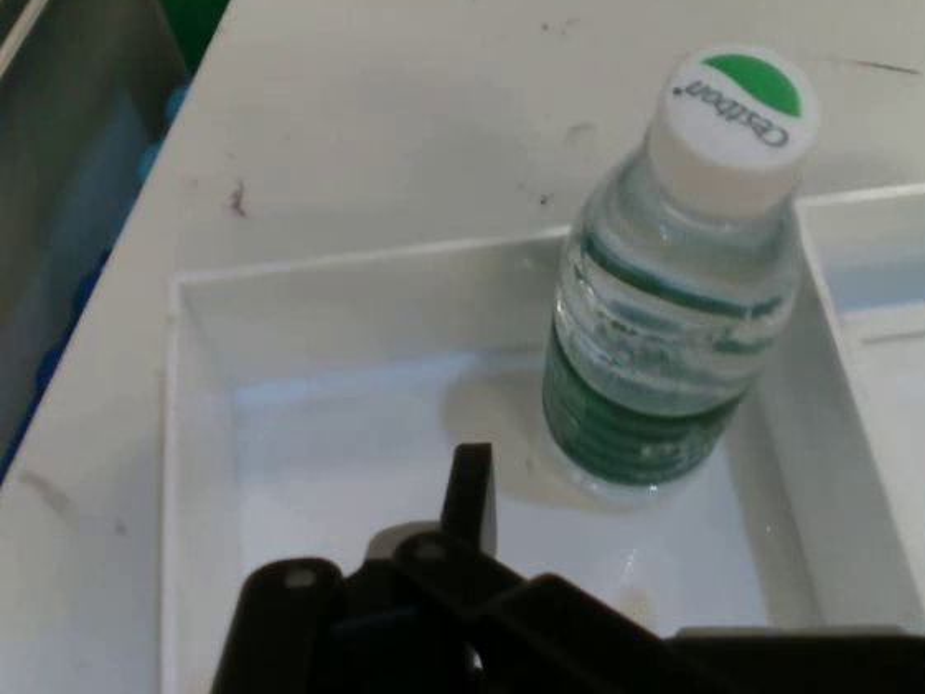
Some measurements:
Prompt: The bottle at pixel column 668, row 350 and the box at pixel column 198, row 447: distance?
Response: 14.4 centimetres.

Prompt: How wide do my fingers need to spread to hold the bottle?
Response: 5.9 centimetres.

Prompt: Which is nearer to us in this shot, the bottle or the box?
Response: The bottle.

